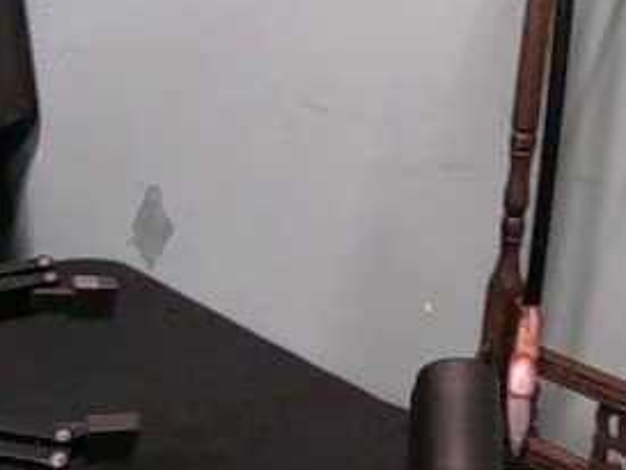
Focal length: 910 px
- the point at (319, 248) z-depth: 63 cm
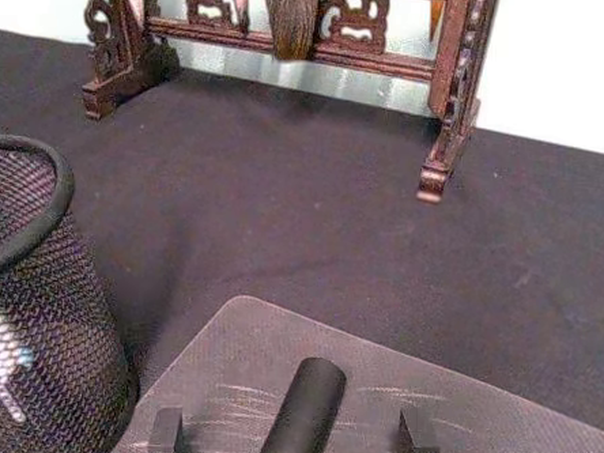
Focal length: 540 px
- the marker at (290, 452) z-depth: 17 cm
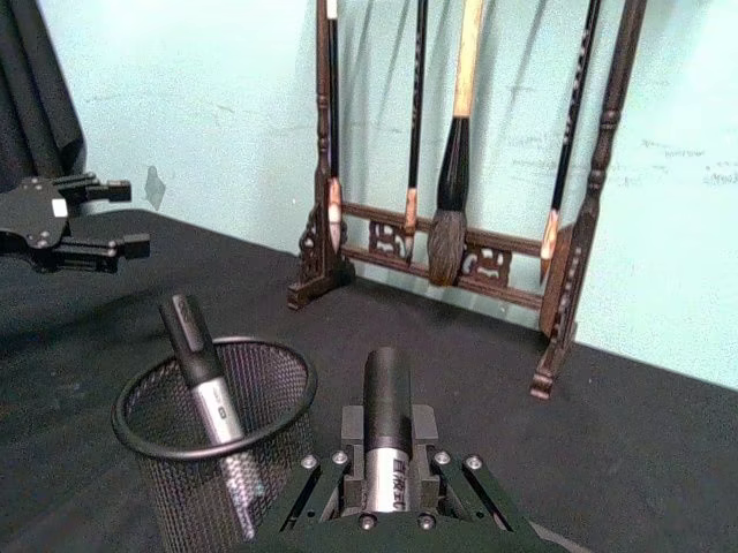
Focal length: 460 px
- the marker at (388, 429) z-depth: 15 cm
